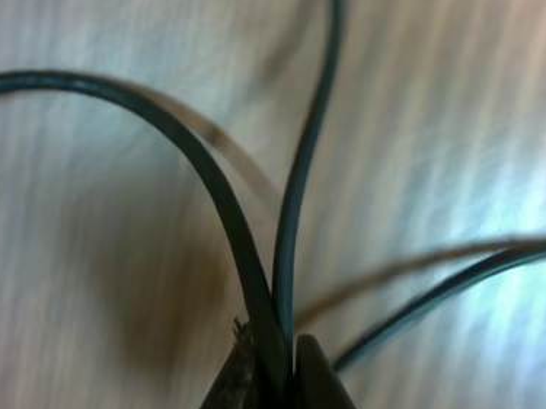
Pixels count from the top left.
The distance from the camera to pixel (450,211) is 5.0 inches.
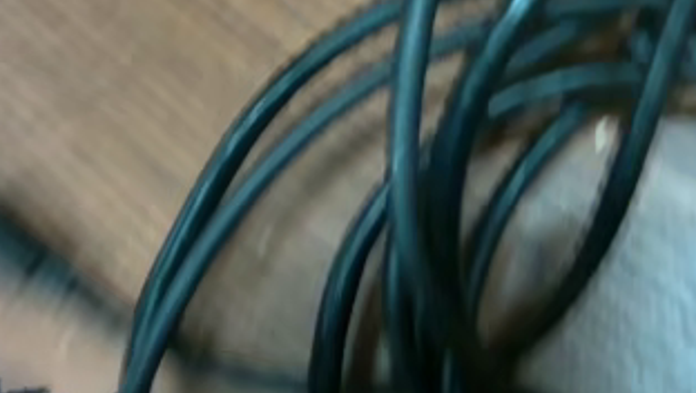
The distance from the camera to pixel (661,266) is 4.5 inches.
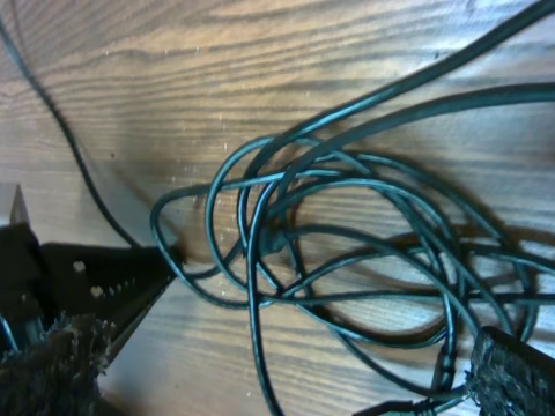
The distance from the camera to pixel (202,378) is 11.9 inches.
